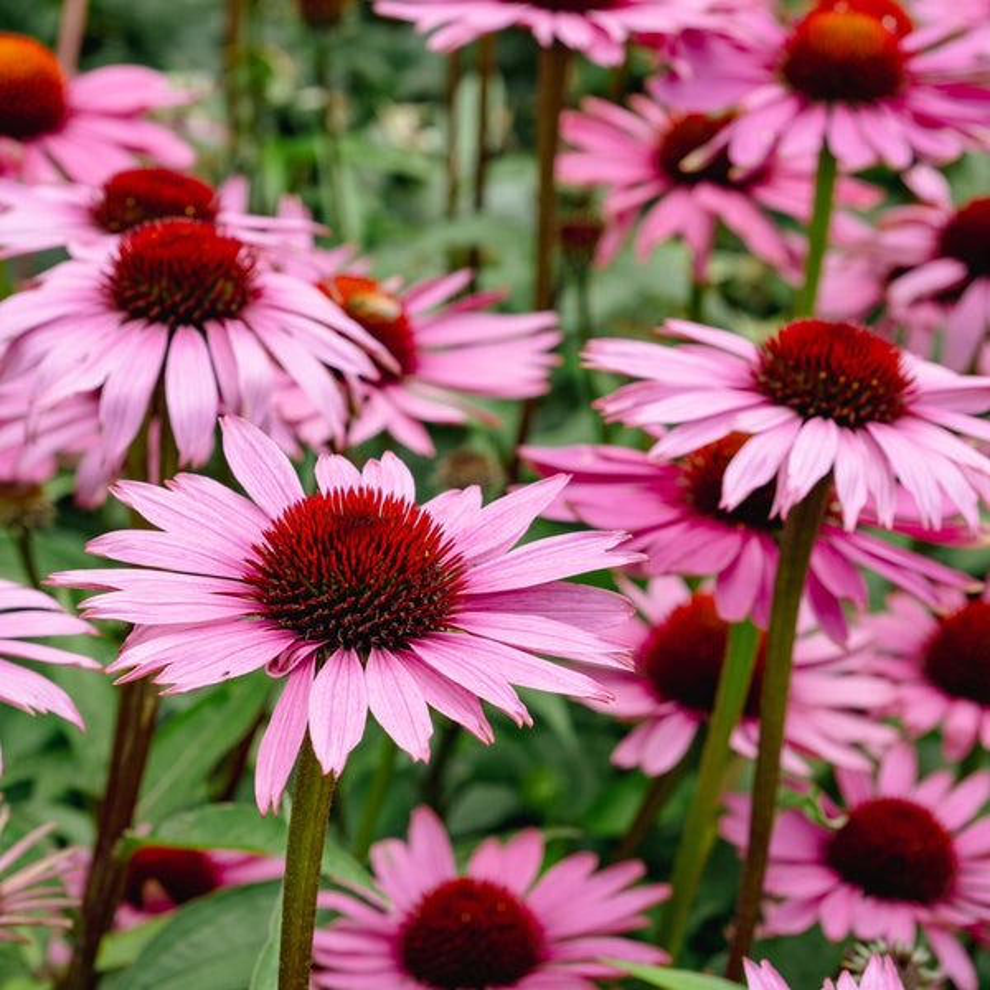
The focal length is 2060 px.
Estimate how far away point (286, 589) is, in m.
0.343
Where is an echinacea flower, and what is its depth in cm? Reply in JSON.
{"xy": [353, 598], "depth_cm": 34.0}
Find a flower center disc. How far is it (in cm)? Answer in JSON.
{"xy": [355, 571], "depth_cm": 34.2}
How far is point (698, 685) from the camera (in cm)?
46.7
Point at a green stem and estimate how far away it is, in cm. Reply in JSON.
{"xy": [776, 711], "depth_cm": 39.1}
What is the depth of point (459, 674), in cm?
32.0
